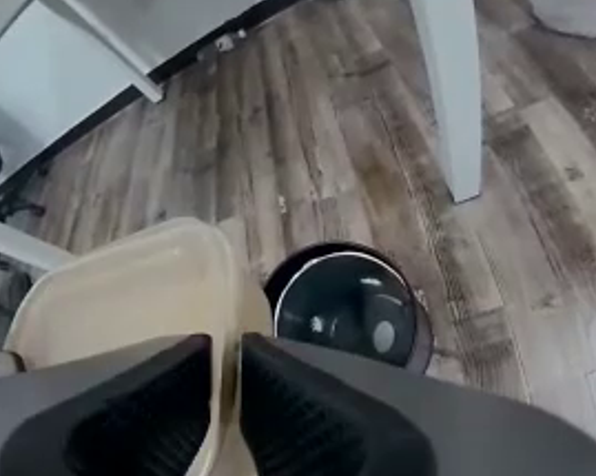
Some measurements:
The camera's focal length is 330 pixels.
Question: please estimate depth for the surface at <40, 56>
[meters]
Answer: Roughly 1.209m

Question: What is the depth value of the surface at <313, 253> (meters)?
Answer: Roughly 0.531m

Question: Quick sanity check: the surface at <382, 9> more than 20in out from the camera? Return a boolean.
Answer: True

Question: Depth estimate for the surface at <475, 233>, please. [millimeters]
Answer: Roughly 694mm

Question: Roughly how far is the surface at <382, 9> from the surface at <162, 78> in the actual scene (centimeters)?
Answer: Roughly 108.6cm

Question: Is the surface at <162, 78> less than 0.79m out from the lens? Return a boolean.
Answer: False

